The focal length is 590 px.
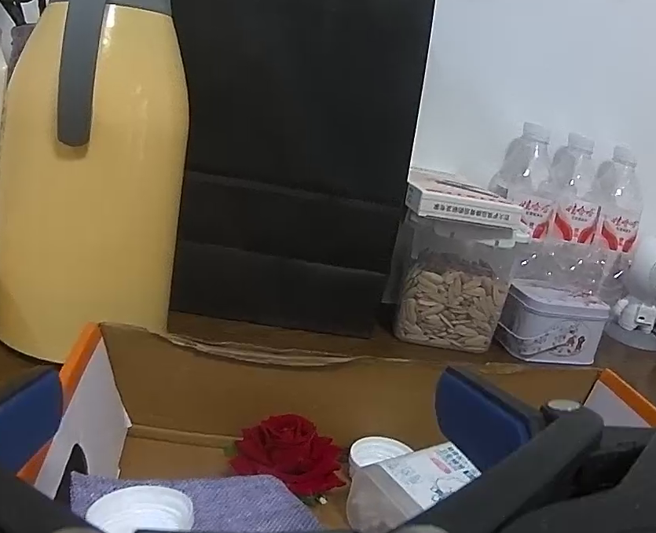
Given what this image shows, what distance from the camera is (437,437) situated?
0.357 m

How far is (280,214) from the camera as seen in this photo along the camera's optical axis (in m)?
0.512

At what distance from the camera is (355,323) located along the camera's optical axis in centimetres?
54.0

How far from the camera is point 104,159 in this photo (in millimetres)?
345

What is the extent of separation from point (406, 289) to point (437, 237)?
58 millimetres

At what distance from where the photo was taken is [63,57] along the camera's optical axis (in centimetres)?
29.0

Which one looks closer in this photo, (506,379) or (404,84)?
(506,379)

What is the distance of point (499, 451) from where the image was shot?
11.5 centimetres

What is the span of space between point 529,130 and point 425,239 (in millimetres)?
199

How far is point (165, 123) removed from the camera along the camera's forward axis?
1.222 feet

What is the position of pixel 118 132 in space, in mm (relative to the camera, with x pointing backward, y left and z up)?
(-346, 131, 84)

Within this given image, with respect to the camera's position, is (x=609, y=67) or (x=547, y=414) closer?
(x=547, y=414)

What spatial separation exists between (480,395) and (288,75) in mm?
416

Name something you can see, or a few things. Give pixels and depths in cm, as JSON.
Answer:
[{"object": "black paper bag", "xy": [302, 150], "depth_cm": 50.3}, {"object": "open cardboard box", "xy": [254, 378], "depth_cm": 32.4}, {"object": "yellow thermos jug", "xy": [89, 189], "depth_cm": 34.7}, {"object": "seed jar", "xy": [451, 284], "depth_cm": 53.1}, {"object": "white cup", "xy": [141, 512], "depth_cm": 20.2}, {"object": "red rose", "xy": [290, 445], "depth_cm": 29.4}]

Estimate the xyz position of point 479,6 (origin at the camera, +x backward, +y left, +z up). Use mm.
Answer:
(-585, -173, 279)

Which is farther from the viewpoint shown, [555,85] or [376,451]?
[555,85]

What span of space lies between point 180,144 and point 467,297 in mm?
295

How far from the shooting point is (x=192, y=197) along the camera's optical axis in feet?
1.649
